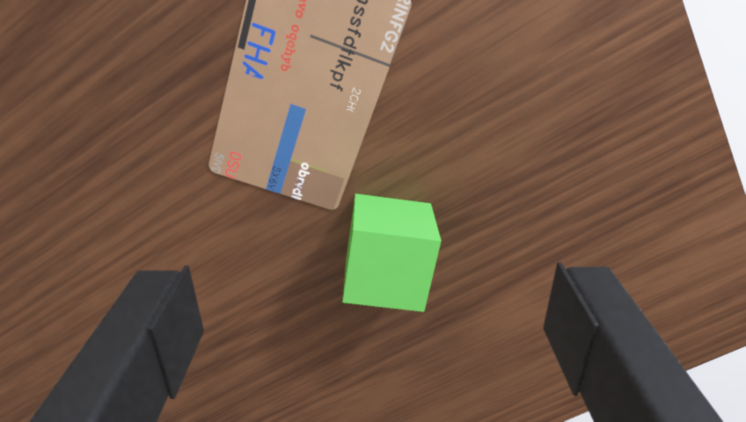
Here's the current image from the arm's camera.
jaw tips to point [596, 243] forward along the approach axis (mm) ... 88
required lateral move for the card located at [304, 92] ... left
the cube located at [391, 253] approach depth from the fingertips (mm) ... 57
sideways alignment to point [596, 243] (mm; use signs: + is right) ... +97
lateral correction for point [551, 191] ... right
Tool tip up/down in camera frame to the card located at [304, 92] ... up
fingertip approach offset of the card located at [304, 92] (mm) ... 90
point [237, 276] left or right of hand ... left
